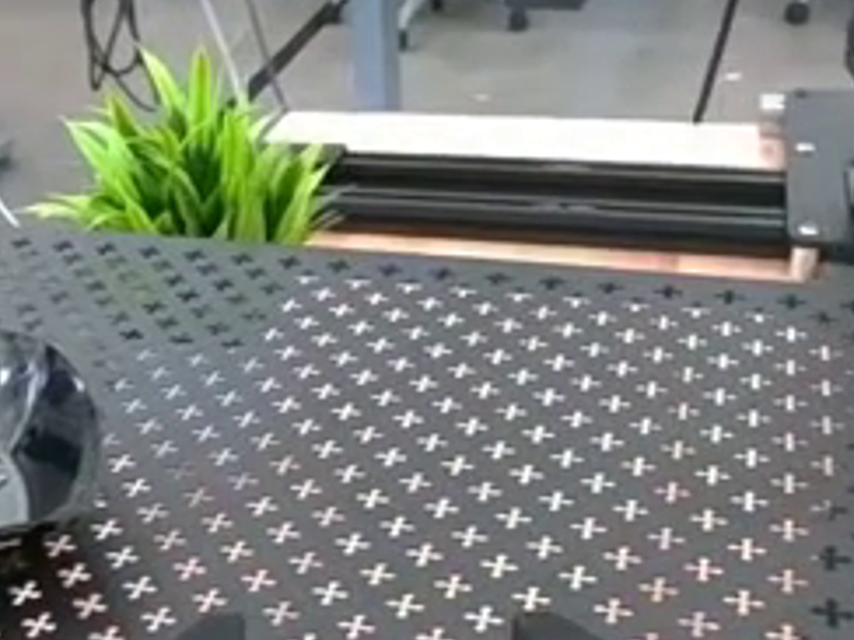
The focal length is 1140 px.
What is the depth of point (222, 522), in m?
0.256
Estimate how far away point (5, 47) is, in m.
3.767
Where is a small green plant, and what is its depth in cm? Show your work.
Position in the image: (190, 169)
Endpoints: (76, 137), (317, 153)
Apparent size = √((317 - 76)² + (153 - 137)²) = 242 px
Actual size ≈ 9.6 cm
Distance from the camera = focal length · actual size / apparent size = 1140 · 9.6 / 242 = 45.2 cm
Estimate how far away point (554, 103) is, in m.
3.078
